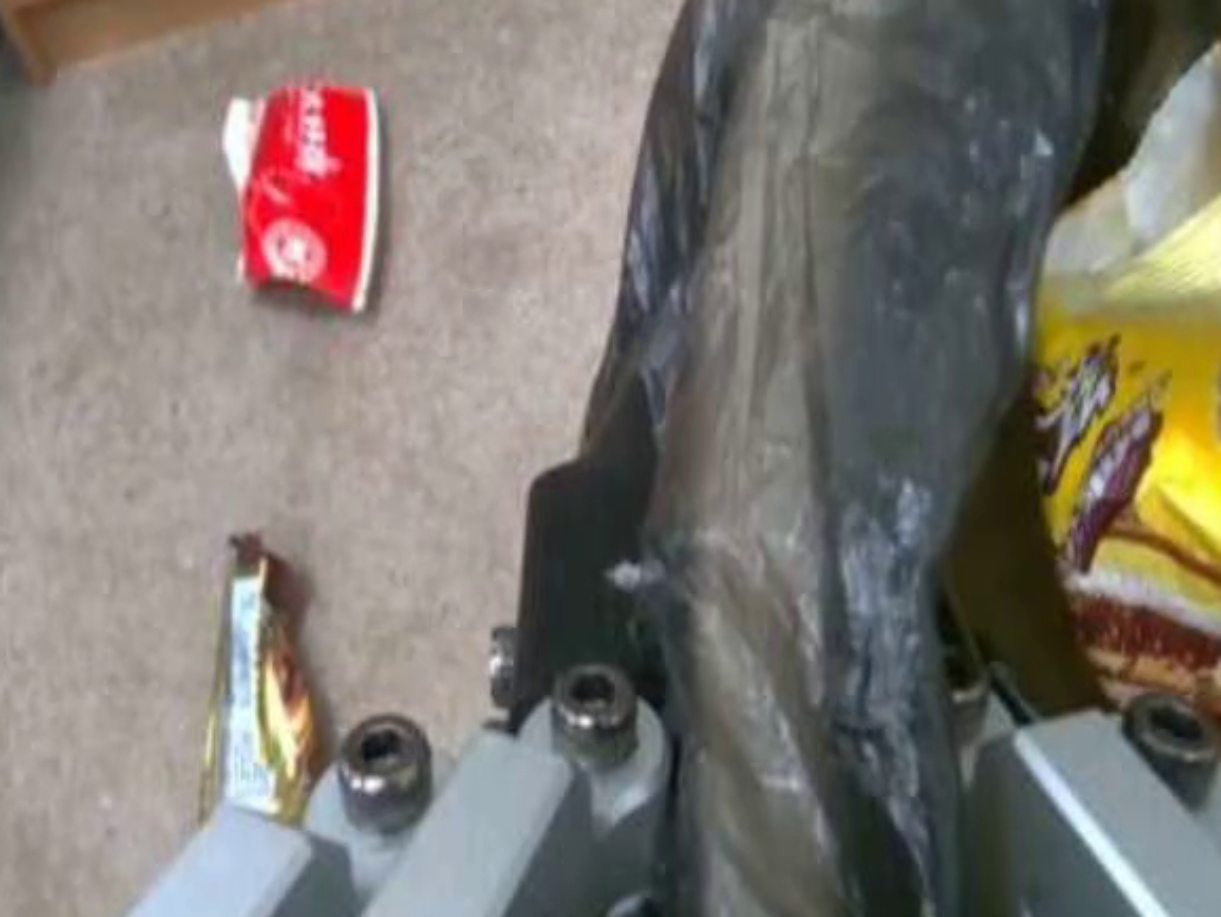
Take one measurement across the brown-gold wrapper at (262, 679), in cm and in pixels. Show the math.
True span ≈ 5.3 cm
Endpoints: (215, 675), (308, 684)
Span in the image = √((308 − 215)² + (684 − 675)²) = 93 px
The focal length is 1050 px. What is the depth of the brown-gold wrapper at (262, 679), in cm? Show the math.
Distance from the camera = focal length × true span / span in the image = 1050 × 5.3 / 93 = 59.8 cm
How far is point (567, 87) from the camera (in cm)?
78.4
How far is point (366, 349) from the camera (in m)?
0.703
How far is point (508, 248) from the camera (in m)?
0.721
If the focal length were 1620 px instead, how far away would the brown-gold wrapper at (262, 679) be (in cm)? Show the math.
Distance from the camera = focal length × true span / span in the image = 1620 × 5.3 / 93 = 92.3 cm
